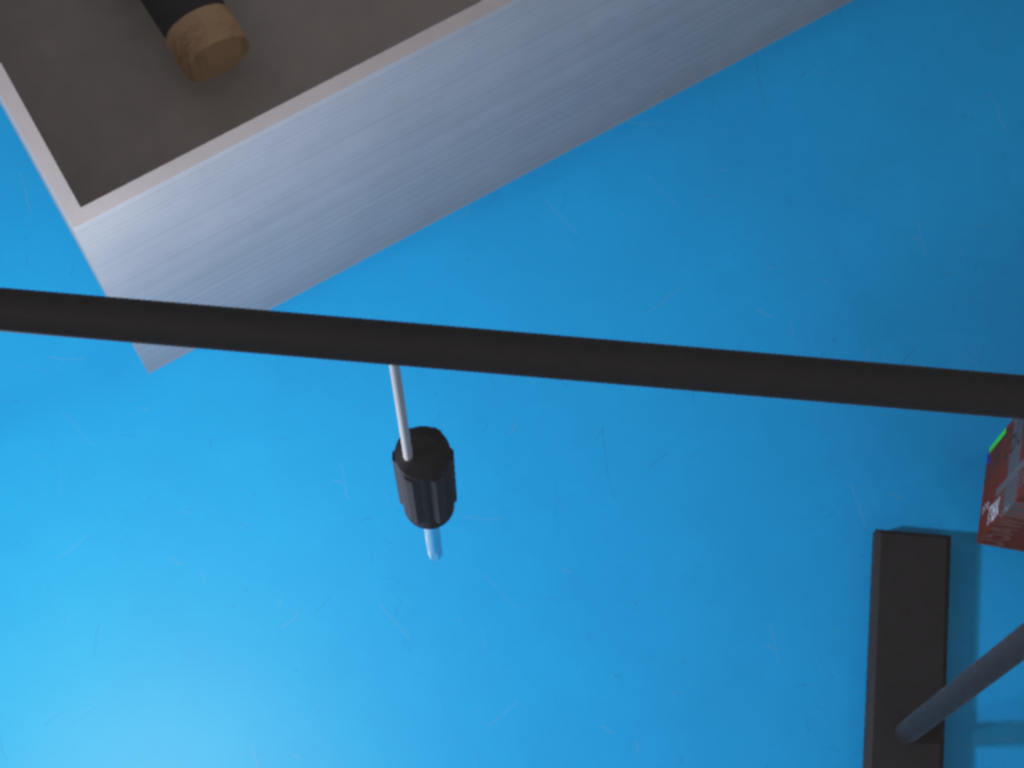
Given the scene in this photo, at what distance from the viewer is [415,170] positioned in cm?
87.6

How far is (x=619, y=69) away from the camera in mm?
896

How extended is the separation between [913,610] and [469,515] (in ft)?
0.590

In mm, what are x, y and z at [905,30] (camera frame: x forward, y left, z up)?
(966, -169, 152)

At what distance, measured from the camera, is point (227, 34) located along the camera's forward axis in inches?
35.95

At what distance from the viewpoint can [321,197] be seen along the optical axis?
85.0 cm

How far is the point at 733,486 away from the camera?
2.980ft

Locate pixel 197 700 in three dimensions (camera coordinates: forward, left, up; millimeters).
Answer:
(882, 124, -124)

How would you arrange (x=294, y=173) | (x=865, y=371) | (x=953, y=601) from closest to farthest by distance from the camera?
1. (x=865, y=371)
2. (x=294, y=173)
3. (x=953, y=601)

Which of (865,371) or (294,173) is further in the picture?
(294,173)

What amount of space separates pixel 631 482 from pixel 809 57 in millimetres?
204

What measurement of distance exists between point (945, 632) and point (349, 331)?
0.498 m

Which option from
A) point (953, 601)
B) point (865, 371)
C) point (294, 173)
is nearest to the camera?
point (865, 371)

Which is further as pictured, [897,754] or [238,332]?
[897,754]

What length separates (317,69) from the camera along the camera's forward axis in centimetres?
95.6

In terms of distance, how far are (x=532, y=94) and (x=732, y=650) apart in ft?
0.763

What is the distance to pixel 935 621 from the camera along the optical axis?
0.881 meters

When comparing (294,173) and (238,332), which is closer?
(238,332)

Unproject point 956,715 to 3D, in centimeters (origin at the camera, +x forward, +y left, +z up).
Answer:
(88.2, -17.5, -13.0)

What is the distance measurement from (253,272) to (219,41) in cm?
10.1

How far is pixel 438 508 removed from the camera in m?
0.555

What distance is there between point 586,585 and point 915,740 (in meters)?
0.142

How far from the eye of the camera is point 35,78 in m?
0.954
